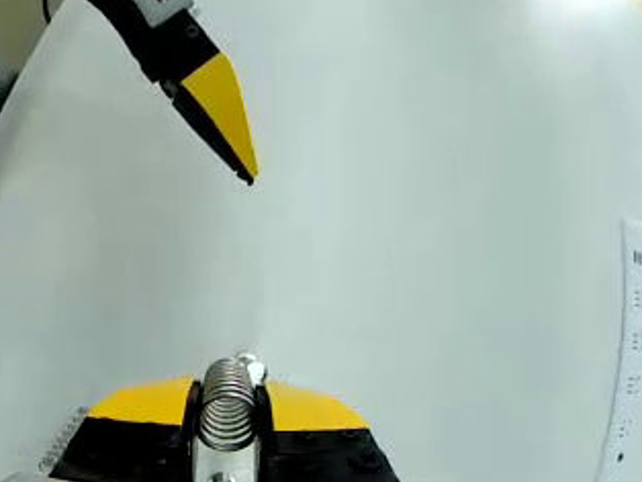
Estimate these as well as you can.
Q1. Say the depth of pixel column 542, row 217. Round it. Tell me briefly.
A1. Around 34 centimeters.

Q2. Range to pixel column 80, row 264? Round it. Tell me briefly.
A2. Approximately 24 centimeters.

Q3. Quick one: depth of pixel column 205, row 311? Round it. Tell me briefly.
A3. Estimated at 26 centimeters.

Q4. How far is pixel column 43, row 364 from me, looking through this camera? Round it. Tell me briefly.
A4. 22 centimeters.

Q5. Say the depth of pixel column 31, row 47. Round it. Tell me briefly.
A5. Close to 28 centimeters.

